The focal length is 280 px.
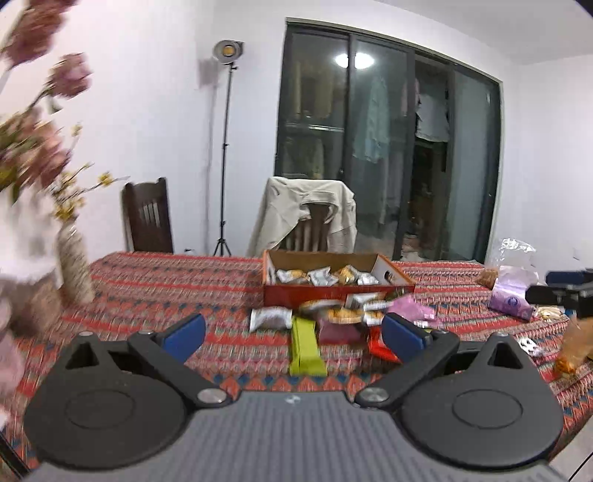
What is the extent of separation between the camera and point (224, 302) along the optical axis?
567 mm

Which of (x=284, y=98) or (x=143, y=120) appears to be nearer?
(x=143, y=120)

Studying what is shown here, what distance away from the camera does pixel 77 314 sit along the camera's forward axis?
418mm

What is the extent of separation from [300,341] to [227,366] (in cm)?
12.2

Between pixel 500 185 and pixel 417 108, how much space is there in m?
1.255

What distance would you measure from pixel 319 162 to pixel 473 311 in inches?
73.91

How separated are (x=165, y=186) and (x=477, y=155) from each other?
2707mm

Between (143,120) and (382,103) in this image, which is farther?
(382,103)

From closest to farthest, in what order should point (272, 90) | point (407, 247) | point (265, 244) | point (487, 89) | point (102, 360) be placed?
point (102, 360)
point (265, 244)
point (272, 90)
point (487, 89)
point (407, 247)

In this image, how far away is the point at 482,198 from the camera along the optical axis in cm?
232.9

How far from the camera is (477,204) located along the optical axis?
7.705 feet

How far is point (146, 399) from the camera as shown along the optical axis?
0.165 feet

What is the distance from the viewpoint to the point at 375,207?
2.442 metres

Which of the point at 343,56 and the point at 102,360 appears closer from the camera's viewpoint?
the point at 102,360

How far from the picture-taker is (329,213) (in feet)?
4.866

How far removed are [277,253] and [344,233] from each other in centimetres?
83.9

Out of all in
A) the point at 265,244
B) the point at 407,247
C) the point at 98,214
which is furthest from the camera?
the point at 407,247

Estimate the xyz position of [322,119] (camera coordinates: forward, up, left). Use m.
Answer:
(2.101, 1.053, -0.230)

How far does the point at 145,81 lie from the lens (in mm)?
853

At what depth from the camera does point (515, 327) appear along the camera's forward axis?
1.548 feet

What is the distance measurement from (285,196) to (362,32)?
5.537 ft

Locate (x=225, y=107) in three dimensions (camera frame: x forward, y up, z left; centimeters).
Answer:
(172.1, 97.8, 48.3)

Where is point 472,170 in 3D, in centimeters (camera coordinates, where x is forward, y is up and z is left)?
(224.8, 75.5, -175.7)
